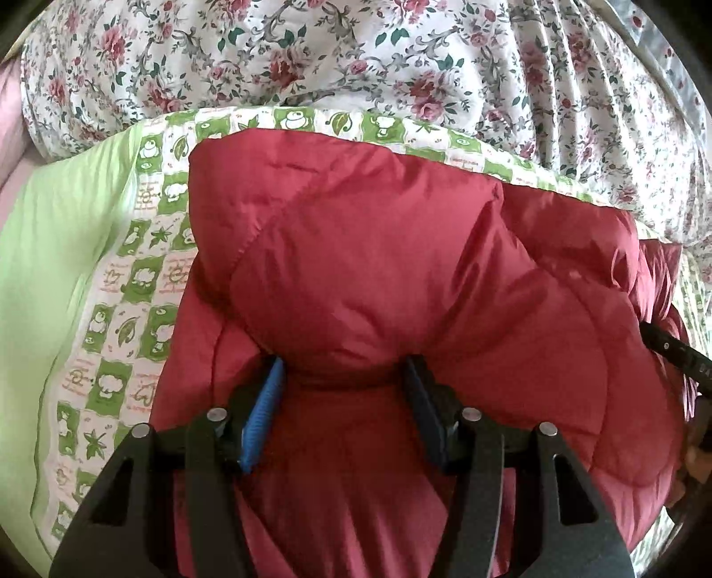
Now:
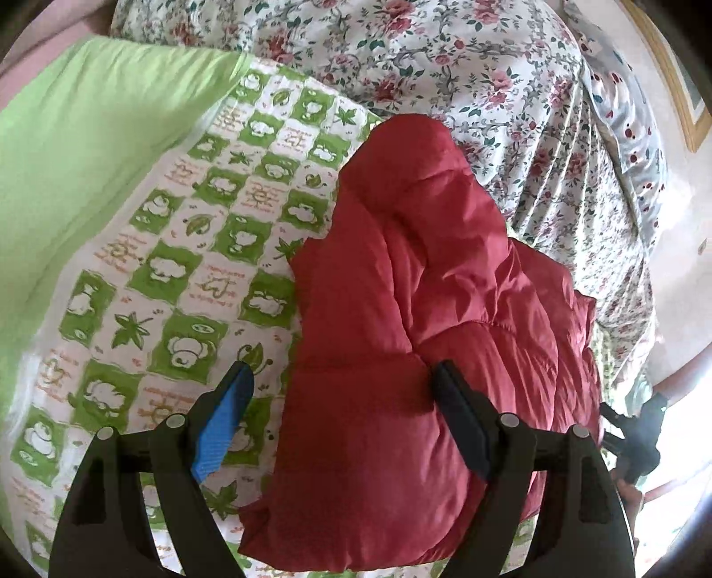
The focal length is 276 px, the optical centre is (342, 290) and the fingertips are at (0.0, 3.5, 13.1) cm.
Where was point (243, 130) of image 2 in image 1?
[160, 201]
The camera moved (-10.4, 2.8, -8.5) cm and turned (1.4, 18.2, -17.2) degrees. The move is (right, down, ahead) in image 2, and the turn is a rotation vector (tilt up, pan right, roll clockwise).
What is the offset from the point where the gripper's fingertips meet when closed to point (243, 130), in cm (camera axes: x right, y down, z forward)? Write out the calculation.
Same point in image 1: (160, 201)
Lens distortion: too large to triangulate
Depth by eye ~ 24.9 cm
Right of the camera ~ -10.9 cm
Down from the camera ~ -17.6 cm
Offset = (right, down, depth) - fingertips = (-10.9, -17.6, 24.9) - (0.0, 3.5, 13.1) = (-10.9, -21.1, 11.8) cm
Between the fingers? no
